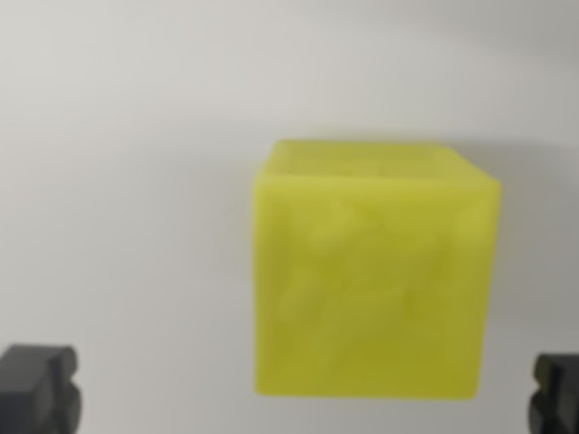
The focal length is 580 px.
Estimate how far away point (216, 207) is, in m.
0.180
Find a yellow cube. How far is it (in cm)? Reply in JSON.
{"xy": [376, 233], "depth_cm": 12.9}
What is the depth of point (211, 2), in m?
0.164
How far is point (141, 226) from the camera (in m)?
0.182
